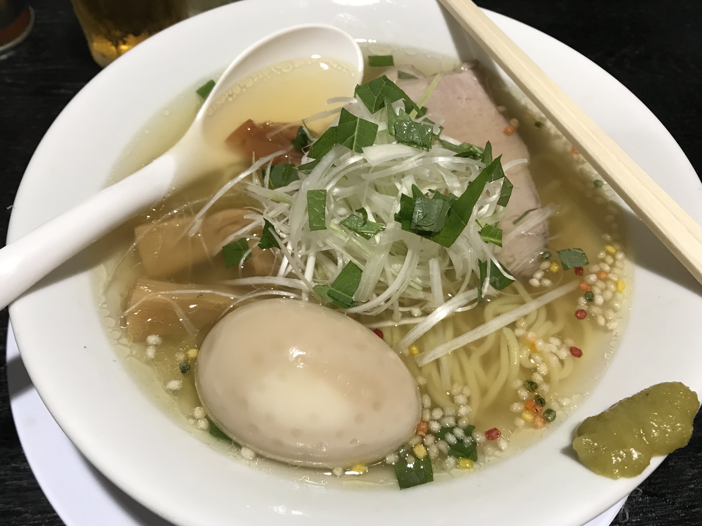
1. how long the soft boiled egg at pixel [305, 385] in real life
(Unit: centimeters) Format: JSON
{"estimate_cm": 5.4}
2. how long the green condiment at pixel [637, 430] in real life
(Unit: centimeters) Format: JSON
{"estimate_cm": 2.8}
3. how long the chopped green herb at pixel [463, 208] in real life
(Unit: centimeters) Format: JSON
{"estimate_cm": 2.6}
